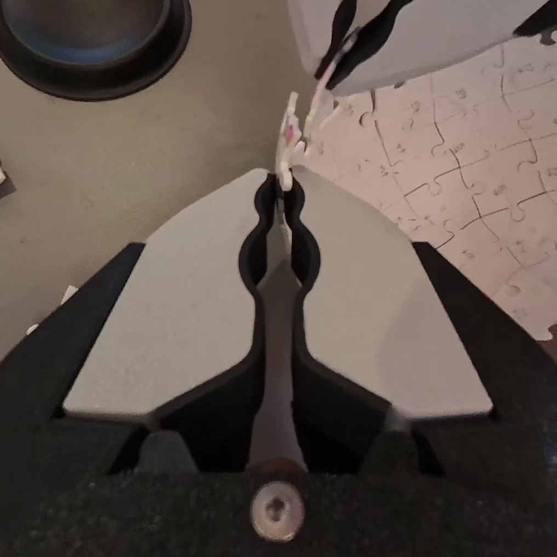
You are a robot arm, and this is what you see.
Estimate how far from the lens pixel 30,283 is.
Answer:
180 mm
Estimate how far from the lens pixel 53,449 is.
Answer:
64 mm
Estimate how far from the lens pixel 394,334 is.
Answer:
77 mm
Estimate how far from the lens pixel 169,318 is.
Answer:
80 mm
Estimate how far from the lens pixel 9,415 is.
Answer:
67 mm
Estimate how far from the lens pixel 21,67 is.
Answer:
184 mm
